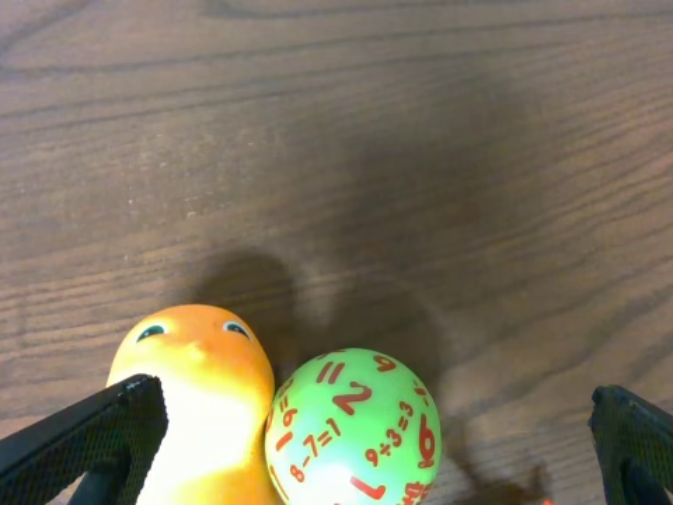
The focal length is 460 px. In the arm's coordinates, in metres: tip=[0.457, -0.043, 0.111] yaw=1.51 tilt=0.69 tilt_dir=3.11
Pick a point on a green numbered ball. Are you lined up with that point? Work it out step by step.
Green numbered ball: pixel (355, 420)
Spot straight below the gripper: (378, 401)
Gap right in the image ≈ -0.008 m
Gap up in the image ≈ -0.005 m
Image right, in the arm's axes = (cos(yaw), sin(yaw)) = (cos(1.51), sin(1.51)) = (0.061, 0.998)
Image up, in the arm's axes = (-sin(yaw), cos(yaw)) = (-0.998, 0.061)
Move = gap right × image right + gap up × image up = -0.008 × (0.061, 0.998) + (-0.005) × (-0.998, 0.061) = (0.005, -0.008) m
Target = tip + move = (0.457, -0.043) + (0.005, -0.008) = (0.462, -0.051) m
Distance to move = √(0.005² + (-0.008)²) = 0.009 m
Lined up (within 0.02 m)? 0.009 < 0.02, so yes
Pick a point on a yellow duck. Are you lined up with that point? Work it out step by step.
Yellow duck: pixel (192, 345)
Spot straight below the gripper: (378, 401)
Gap right in the image ≈ -0.064 m
Gap up in the image ≈ 0.018 m
Image right, in the arm's axes = (cos(yaw), sin(yaw)) = (cos(1.51), sin(1.51)) = (0.061, 0.998)
Image up, in the arm's axes = (-sin(yaw), cos(yaw)) = (-0.998, 0.061)
Move = gap right × image right + gap up × image up = -0.064 × (0.061, 0.998) + 0.018 × (-0.998, 0.061) = (-0.022, -0.063) m
Target = tip + move = (0.457, -0.043) + (-0.022, -0.063) = (0.435, -0.106) m
Distance to move = √((-0.022)² + (-0.063)²) = 0.067 m
Lined up (within 0.02 m)? 0.067 ≥ 0.02, so no
